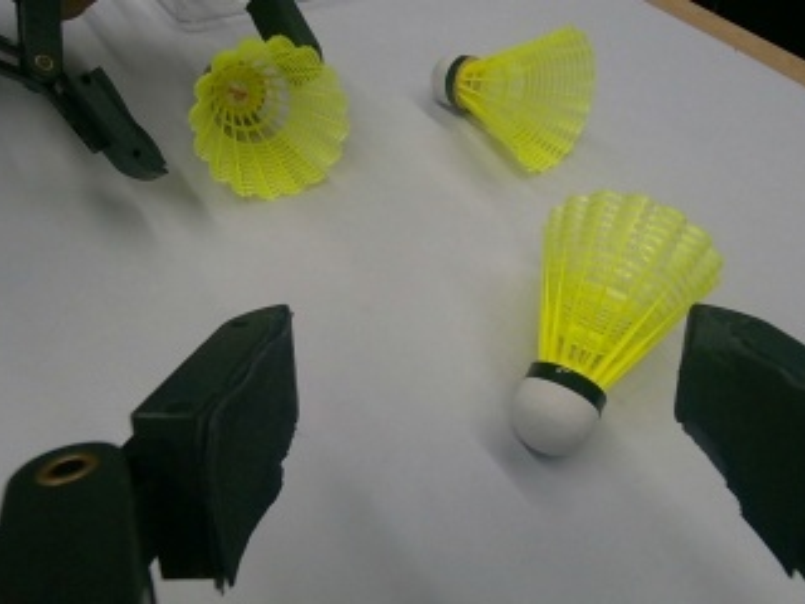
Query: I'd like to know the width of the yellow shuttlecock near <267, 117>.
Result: 0.06 m.
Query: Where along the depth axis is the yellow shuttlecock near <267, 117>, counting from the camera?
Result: 0.23 m.
